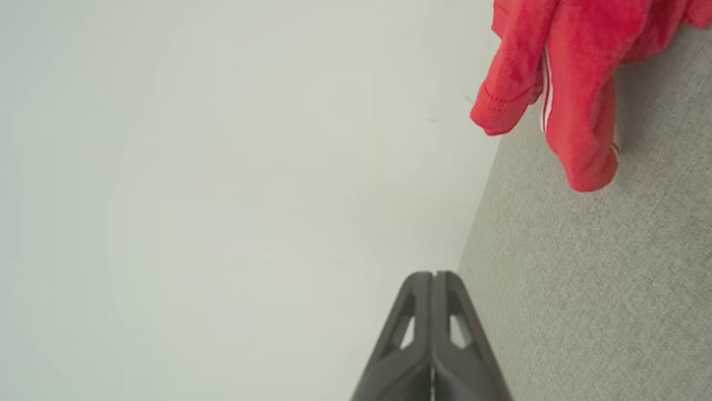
what is the distance from camera to the spot at pixel (202,232) minus the distance to the spot at pixel (631,364)
0.48 meters
Is the spot at pixel (140,65) nearer to the point the photo was taken from than the spot at pixel (623,40)?
nope
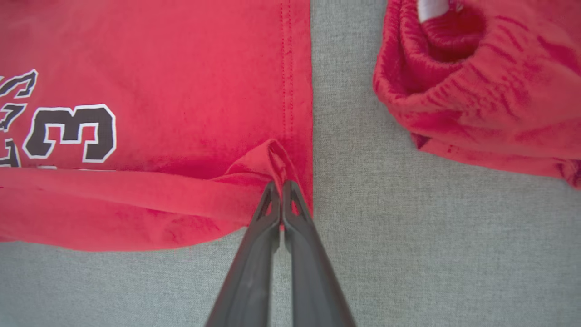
what is the distance from camera to the spot at pixel (457,134) minus the distance to the spot at pixel (516,89)
0.03 meters
Is the spot at pixel (385,178) nearer to the point the photo was taken from than the spot at pixel (80,243)?
yep
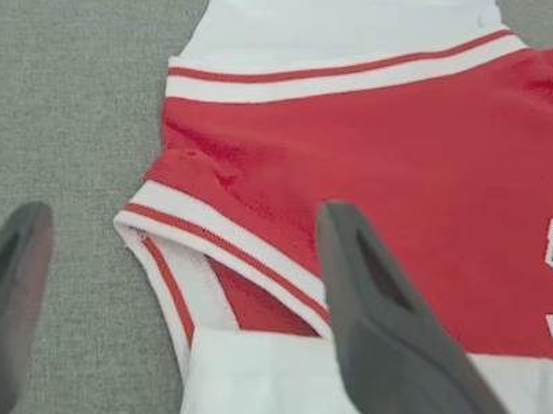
what is the distance from camera to the spot at pixel (88,22) minus the distance to the spot at pixel (40,175)
0.05 meters
Is the spot at pixel (467,66) nearer to the point the photo was taken from than the spot at pixel (101,413)?
nope
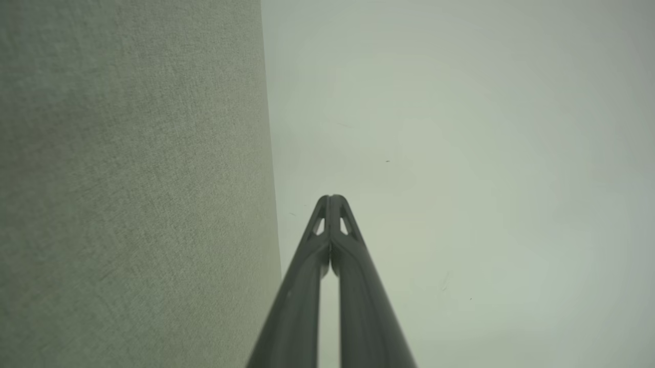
what is the distance from camera to the spot at pixel (468,123) minus the distance to the spot at pixel (228,153)
0.30 meters
Is the spot at pixel (146,50) nearer to the point the photo was taken from than the spot at pixel (74,41)?
nope
